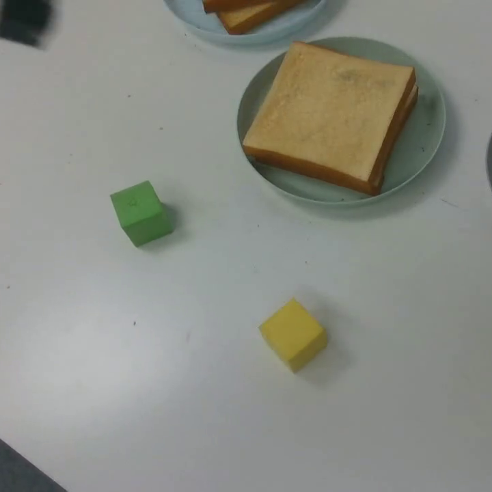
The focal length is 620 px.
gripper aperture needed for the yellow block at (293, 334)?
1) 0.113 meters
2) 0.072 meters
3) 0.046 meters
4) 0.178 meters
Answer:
3
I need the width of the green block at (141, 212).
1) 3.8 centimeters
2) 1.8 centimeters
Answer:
1
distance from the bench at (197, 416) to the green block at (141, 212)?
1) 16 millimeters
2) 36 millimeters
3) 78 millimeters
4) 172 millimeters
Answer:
4
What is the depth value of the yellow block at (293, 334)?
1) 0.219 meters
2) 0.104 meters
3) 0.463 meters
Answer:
3
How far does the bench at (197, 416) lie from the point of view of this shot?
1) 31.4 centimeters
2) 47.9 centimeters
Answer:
2
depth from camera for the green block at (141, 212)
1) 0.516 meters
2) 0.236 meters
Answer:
1
